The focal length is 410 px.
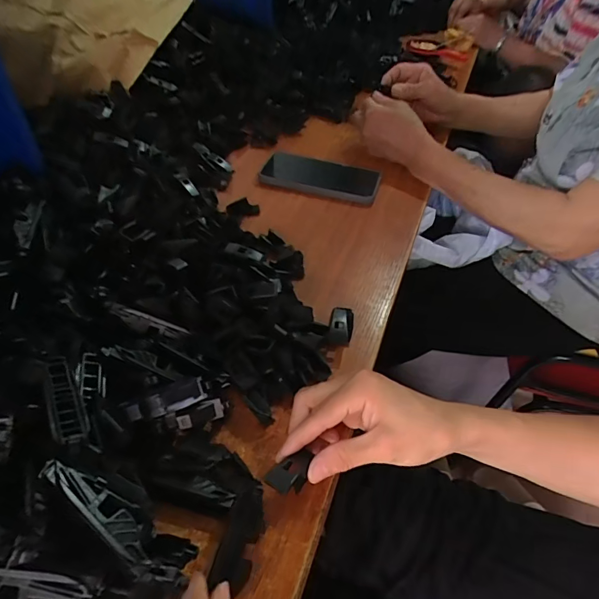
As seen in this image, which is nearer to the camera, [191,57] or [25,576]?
[25,576]

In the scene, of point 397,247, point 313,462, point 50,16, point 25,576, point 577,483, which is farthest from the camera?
point 50,16

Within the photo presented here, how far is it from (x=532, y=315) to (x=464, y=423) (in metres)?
0.44

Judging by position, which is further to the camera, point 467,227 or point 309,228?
point 467,227

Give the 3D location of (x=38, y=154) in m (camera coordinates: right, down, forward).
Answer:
(-0.288, -0.160, 0.455)

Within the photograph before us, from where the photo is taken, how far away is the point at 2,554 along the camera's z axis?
189 mm

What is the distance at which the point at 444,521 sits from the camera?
1.321 ft

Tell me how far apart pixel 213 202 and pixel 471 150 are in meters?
0.55

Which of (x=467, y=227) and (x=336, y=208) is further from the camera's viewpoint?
(x=467, y=227)

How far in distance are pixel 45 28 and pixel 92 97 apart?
13.6 centimetres

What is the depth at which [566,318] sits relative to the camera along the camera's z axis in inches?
22.99

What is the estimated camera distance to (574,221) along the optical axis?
19.34 inches

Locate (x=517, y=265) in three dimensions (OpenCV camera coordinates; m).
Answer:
(0.329, -0.051, 0.622)

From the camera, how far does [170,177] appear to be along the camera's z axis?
518mm

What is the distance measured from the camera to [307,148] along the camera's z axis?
67.1 centimetres

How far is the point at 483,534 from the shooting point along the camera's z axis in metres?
0.38

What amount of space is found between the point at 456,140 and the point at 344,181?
31.2cm

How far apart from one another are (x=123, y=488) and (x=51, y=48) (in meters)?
0.63

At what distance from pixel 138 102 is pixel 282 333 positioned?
46.3 centimetres

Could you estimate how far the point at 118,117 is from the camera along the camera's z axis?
540 millimetres

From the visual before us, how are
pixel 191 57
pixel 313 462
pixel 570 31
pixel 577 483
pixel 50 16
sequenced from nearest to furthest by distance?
1. pixel 313 462
2. pixel 577 483
3. pixel 50 16
4. pixel 191 57
5. pixel 570 31

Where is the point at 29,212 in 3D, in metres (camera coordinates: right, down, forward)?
(-0.264, -0.085, 0.403)

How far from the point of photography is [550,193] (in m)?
0.50
